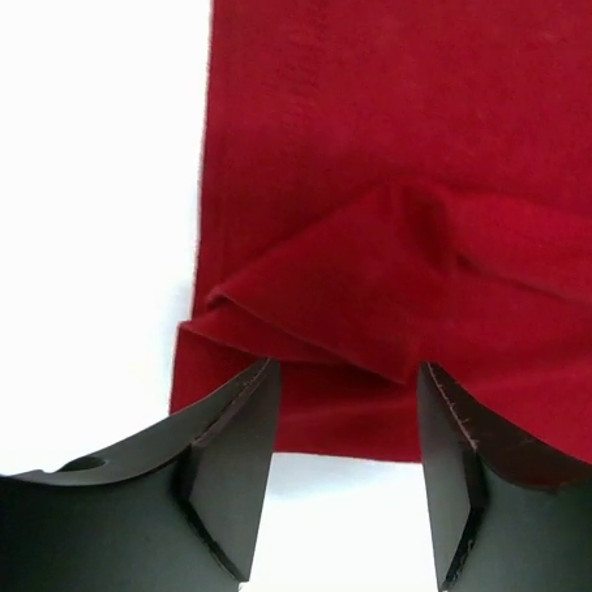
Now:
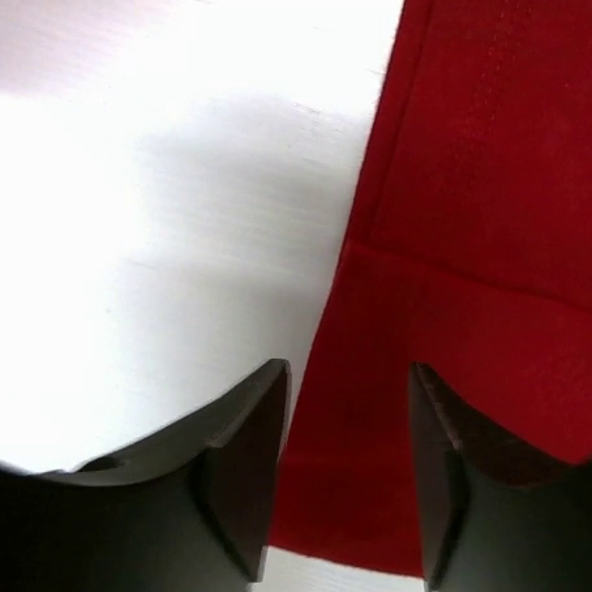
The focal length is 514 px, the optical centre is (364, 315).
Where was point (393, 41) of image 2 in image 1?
out of view
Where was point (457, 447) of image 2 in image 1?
on the gripper
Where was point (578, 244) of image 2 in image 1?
[438, 144]
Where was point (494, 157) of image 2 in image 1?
[342, 65]
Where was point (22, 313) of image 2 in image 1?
out of view
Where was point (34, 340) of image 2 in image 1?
out of view
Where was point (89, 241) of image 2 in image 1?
out of view
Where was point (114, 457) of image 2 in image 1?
on the gripper
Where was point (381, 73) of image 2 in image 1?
out of view
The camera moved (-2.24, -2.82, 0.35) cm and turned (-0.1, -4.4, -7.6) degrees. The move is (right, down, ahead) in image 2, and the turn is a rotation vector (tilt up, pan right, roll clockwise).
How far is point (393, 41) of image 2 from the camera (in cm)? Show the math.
Same point in image 1: out of view, so can't triangulate
Depth ≈ 13.5 cm
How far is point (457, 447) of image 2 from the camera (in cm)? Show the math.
Same point in image 1: it moves with the camera, so can't triangulate
Depth ≈ 8.4 cm
